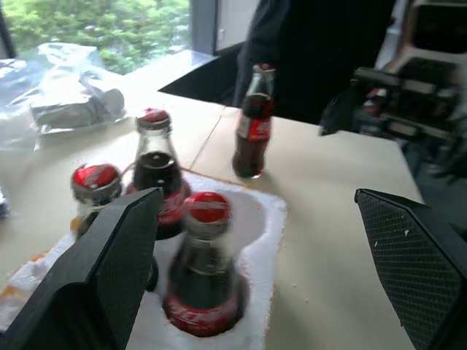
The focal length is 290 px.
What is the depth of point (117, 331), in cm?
6.5
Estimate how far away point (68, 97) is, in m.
0.492
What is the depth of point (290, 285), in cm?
31.7
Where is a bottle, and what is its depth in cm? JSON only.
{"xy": [253, 129], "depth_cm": 42.1}
